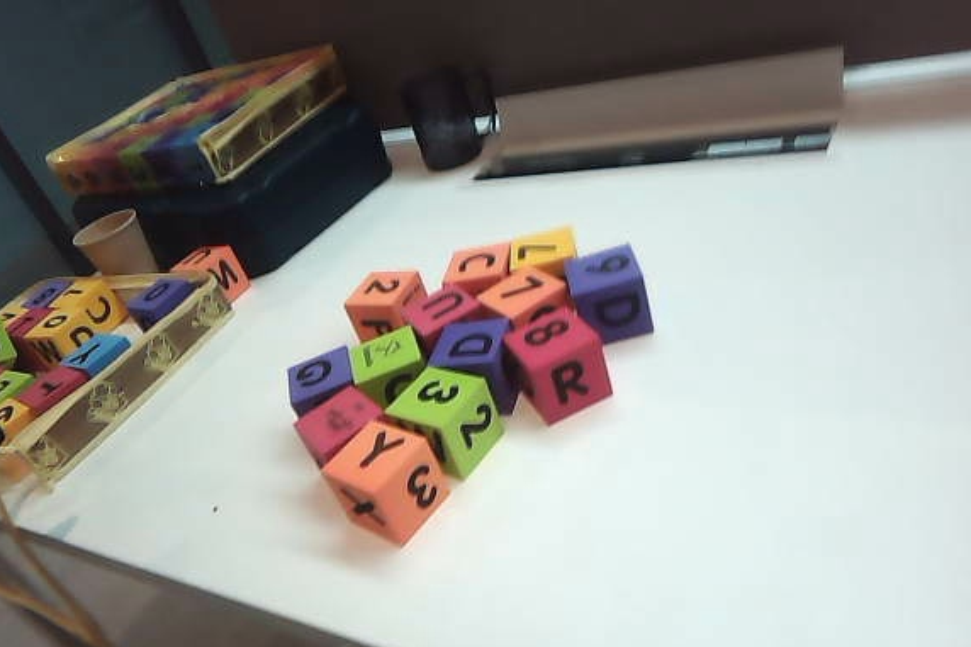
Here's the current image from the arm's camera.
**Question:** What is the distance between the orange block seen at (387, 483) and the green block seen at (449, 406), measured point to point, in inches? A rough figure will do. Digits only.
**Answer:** 3

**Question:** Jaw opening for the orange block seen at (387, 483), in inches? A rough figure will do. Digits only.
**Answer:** 3

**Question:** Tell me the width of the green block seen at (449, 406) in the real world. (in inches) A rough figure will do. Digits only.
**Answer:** 3

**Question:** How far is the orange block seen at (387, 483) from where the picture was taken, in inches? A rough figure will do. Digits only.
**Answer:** 18

